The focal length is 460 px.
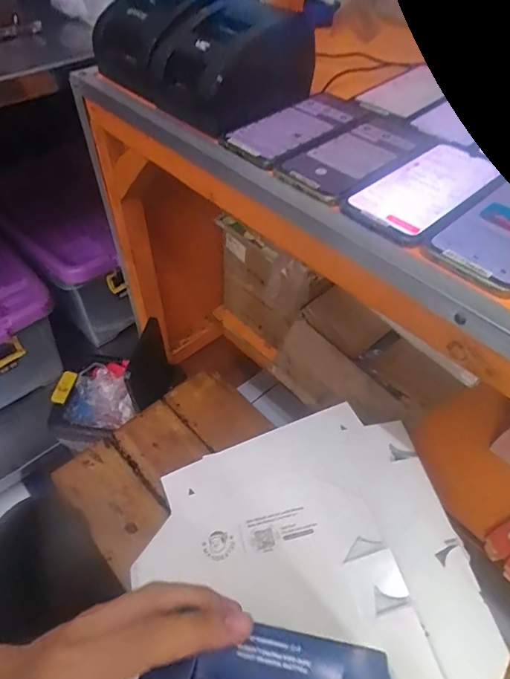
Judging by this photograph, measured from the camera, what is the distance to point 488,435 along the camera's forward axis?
0.852 metres

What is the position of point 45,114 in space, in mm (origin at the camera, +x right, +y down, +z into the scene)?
(-343, -370, 760)

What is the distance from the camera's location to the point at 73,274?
1039mm

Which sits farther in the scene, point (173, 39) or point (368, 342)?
point (368, 342)

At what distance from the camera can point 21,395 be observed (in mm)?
1151

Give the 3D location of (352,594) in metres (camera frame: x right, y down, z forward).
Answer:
(0.105, 0.277, 0.503)

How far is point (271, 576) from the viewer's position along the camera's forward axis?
51.7 cm

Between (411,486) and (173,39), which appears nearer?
(173,39)

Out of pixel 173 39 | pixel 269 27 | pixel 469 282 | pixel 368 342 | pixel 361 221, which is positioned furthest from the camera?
pixel 368 342

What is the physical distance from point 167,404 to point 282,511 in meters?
0.257

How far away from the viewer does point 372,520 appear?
554 mm

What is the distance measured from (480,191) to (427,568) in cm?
41.1

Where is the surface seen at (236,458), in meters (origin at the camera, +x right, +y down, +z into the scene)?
(-0.025, 0.158, 0.612)

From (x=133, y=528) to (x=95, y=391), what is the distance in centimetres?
39.8

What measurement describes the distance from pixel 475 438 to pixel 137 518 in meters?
0.619

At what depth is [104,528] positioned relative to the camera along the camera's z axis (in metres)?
0.592

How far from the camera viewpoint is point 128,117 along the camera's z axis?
538mm

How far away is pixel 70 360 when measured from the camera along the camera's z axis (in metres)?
1.262

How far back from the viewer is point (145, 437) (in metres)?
0.688

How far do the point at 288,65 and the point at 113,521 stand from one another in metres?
0.579

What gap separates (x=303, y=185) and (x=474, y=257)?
165 millimetres

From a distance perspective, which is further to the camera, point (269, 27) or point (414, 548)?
point (414, 548)

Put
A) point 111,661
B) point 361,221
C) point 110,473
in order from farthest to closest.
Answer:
point 110,473
point 361,221
point 111,661
